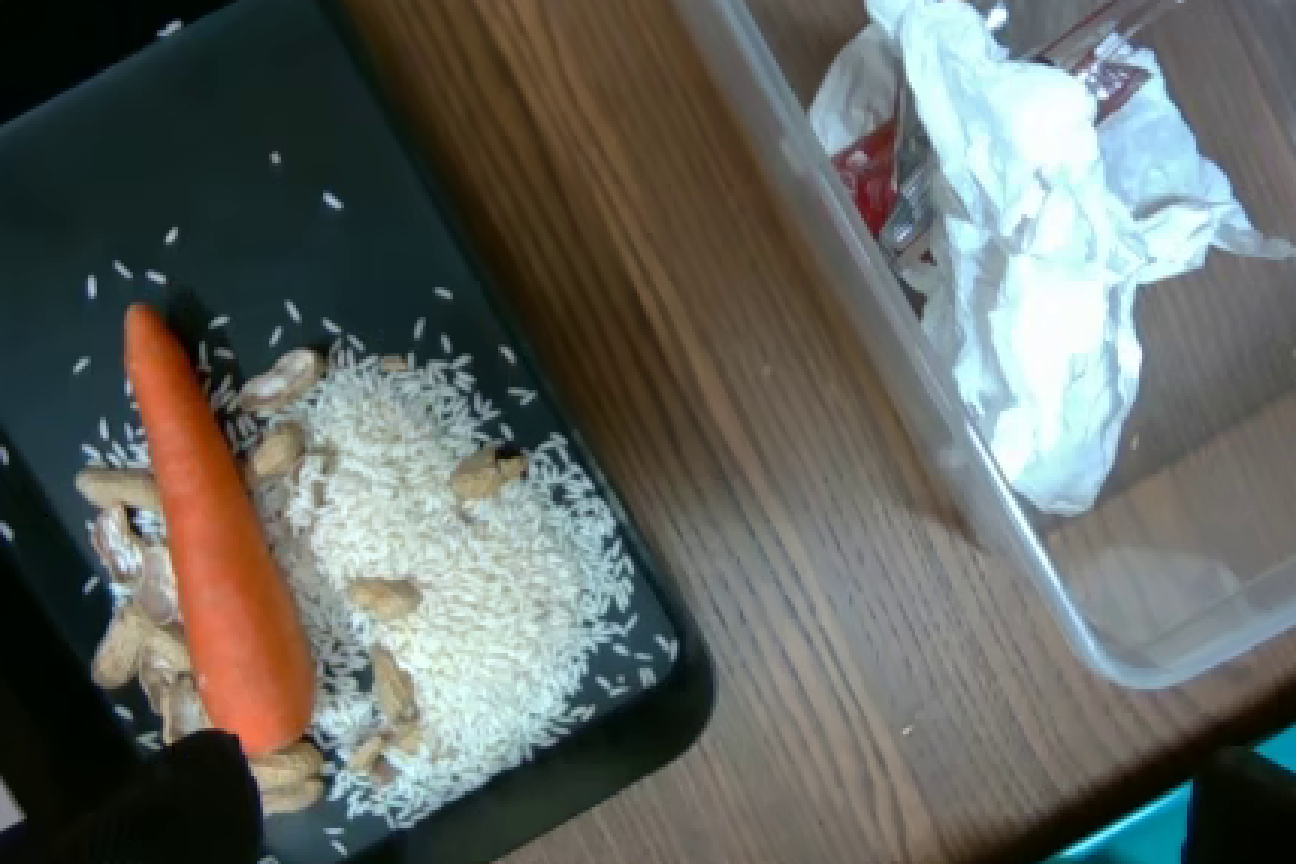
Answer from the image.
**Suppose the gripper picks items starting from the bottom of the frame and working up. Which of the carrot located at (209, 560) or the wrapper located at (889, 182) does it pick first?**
the carrot

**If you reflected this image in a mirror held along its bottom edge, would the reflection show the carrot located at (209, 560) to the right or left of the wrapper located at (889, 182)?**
left

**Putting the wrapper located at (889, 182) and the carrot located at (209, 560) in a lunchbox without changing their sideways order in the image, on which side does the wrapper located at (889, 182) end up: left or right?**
right

